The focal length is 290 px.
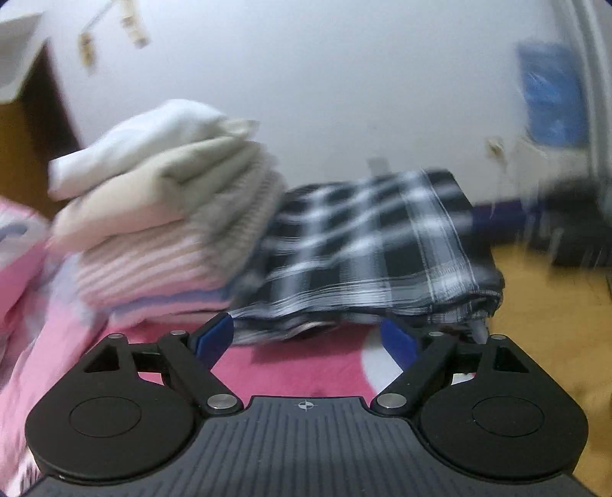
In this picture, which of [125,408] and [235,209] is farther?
[235,209]

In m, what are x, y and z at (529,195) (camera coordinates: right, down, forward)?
(0.866, -0.201, 0.864)

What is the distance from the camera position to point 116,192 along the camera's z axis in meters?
0.172

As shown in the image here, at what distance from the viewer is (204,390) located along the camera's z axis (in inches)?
2.31

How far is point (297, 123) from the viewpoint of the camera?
3.492 feet

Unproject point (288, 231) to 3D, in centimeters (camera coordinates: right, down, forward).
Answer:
(-2.2, -1.5, 29.1)

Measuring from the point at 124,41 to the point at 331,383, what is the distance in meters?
1.731

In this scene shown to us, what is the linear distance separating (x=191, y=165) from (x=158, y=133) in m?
0.059

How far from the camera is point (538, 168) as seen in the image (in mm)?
729

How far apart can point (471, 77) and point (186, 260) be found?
1.109 metres

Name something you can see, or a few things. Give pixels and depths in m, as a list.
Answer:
- pink bedspread [298, 366]: 0.205 m

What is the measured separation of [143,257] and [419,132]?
103.9cm

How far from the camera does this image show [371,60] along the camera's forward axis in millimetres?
865

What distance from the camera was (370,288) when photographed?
17.4 centimetres

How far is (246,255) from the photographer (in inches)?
9.84

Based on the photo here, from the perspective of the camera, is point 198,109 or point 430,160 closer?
point 198,109

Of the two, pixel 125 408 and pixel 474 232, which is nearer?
pixel 125 408

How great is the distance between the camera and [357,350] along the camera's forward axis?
0.196 m
